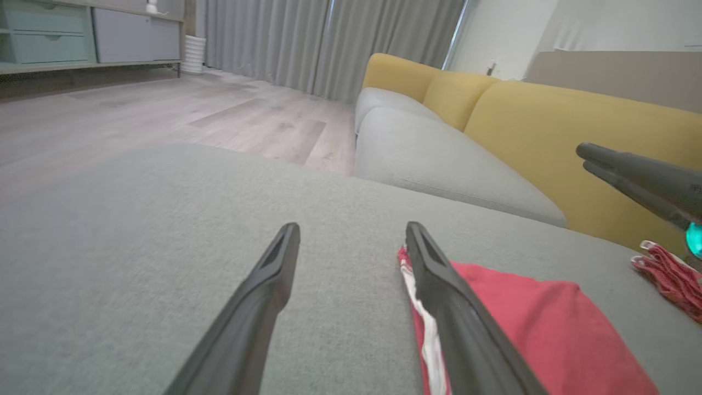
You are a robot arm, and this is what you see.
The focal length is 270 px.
> Tell me how far into the scene the spot at pixel x=163, y=308 sits, measured from the camera.
18.9 cm
> What distance separates the spot at pixel x=312, y=351 from the spot at pixel x=213, y=48?
422.2 cm
> Any garment in view? Yes or no?
Yes
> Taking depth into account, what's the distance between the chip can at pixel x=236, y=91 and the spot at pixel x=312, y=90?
There isn't a chip can in this view.
